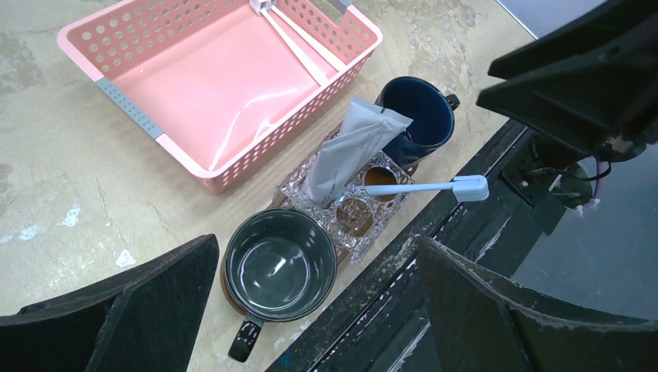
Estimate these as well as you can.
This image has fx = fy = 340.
Q1. How long would a straight line from the toothbrush @ (419, 187) to point (274, 356) be (centimeters)? Leave out the unit.
A1. 22.8

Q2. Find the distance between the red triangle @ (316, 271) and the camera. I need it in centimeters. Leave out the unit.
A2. Not found.

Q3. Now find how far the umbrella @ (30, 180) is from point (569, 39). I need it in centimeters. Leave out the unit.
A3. Not in frame.

Q4. Need the closer of point (493, 285) and point (203, 60) to the camera.
A4. point (493, 285)

Q5. Is the distance from the camera to point (465, 276) greater than the distance to point (209, 244)?
A5. No.

